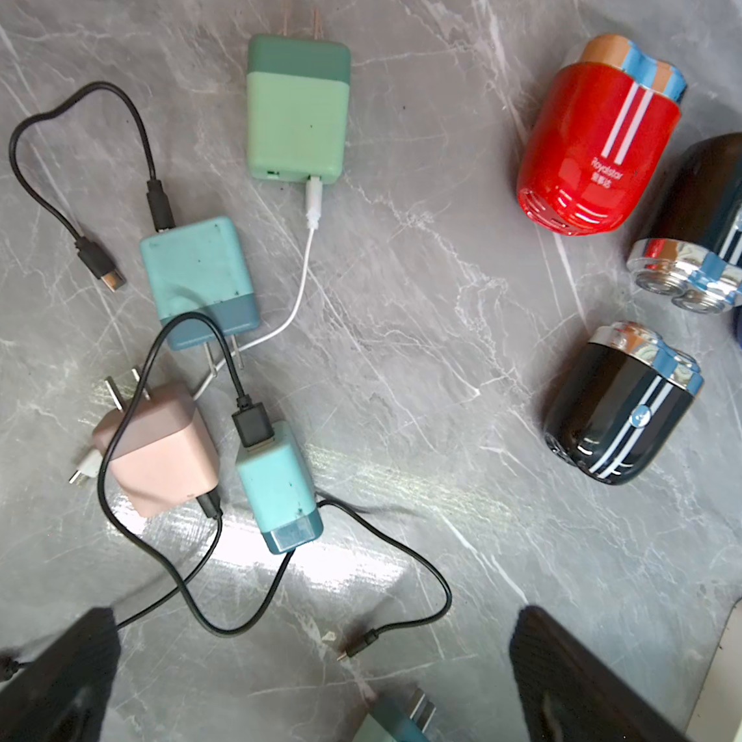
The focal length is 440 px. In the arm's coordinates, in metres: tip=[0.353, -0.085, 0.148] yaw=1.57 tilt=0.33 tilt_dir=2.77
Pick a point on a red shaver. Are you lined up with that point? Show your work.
Red shaver: at (593, 142)
Going straight down, the gripper lands at: (292, 473)
Offset right in the image: about 0.128 m
Offset up in the image: about 0.129 m
Image right, in the arm's axes = (cos(yaw), sin(yaw)) = (cos(1.57), sin(1.57)) = (0.001, 1.000)
Image up, in the arm's axes = (-sin(yaw), cos(yaw)) = (-1.000, 0.001)
Move = offset right * image right + offset up * image up = 0.128 * (0.001, 1.000) + 0.129 * (-1.000, 0.001) = (-0.129, 0.128) m
Target = tip + move = (0.353, -0.085) + (-0.129, 0.128) = (0.224, 0.043) m
Distance to move = sqrt((-0.129)^2 + 0.128^2) = 0.182 m
Lined up (within 0.02 m)? 0.182 >= 0.02, so no
